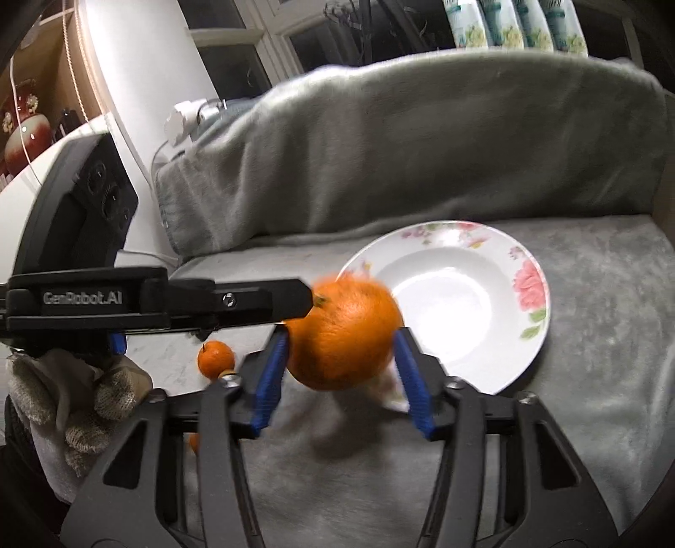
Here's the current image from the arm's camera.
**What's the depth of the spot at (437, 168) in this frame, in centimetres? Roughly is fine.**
25 centimetres

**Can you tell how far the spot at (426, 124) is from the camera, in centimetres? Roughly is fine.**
22 centimetres

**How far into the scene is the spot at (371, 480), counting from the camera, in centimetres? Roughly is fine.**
12 centimetres

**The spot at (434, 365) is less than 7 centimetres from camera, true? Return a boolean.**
False

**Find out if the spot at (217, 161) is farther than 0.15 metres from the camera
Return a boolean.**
True

